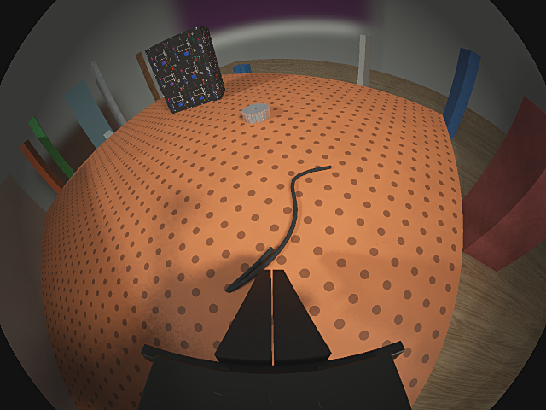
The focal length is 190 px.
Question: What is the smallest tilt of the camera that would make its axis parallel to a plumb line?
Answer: 37°.

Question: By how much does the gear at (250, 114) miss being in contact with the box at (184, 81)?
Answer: 0.14 m.

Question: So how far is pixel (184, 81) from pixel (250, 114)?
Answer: 0.23 m.

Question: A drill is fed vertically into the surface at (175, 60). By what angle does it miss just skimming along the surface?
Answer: 0°.

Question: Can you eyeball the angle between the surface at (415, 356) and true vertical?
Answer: 90°.

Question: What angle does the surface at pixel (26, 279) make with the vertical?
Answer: 0°.

